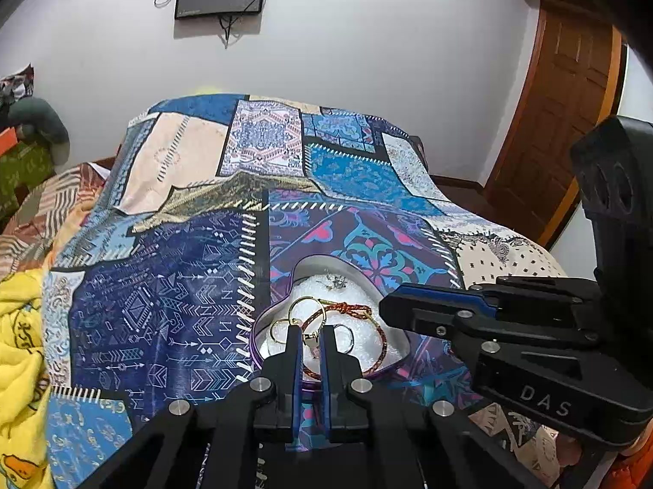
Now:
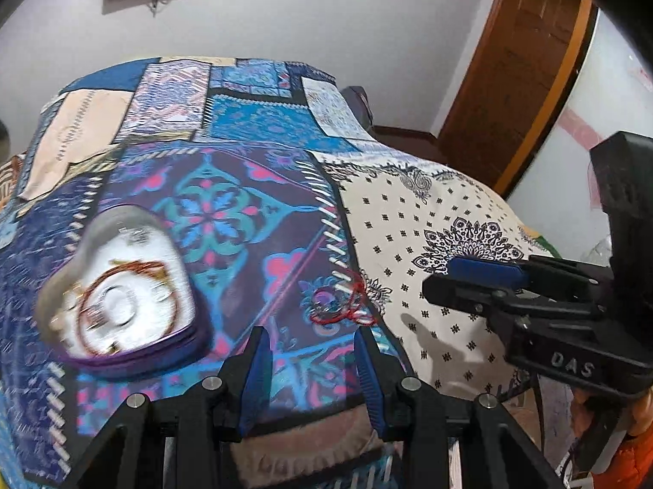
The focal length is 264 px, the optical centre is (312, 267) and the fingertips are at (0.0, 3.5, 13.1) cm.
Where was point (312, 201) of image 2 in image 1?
[443, 265]
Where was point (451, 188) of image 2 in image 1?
[522, 254]
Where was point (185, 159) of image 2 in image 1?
[338, 216]
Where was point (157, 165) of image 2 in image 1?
[315, 217]
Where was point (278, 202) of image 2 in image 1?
[423, 264]
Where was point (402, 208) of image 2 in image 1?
[492, 271]
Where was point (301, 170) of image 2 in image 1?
[427, 237]
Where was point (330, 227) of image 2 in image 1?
[455, 286]
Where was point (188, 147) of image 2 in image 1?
[333, 203]
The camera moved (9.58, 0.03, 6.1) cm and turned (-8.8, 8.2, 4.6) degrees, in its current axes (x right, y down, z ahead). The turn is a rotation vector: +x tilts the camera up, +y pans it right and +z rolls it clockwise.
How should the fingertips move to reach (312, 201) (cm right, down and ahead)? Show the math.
Same point in image 1: (443, 265)
Lens distortion: too large to triangulate
Depth by eye ~ 20.1 cm
Right of the camera ~ 0.0 cm
Down from the camera ~ -5.2 cm
Offset = (right, down, depth) - fingertips = (0.0, -5.2, 20.1) - (0.0, 3.5, 13.1) = (0.0, -8.7, 7.0) cm
Between the fingers? no
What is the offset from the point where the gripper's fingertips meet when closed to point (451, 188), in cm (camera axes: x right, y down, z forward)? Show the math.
Same point in image 1: (522, 254)
Lens distortion: too large to triangulate
Depth by eye ~ 25.7 cm
Right of the camera ~ 15.5 cm
Down from the camera ~ -8.9 cm
Offset = (right, down, depth) - fingertips = (15.5, -8.9, 25.7) - (0.0, 3.5, 13.1) = (15.5, -12.4, 12.6) cm
Between the fingers? no
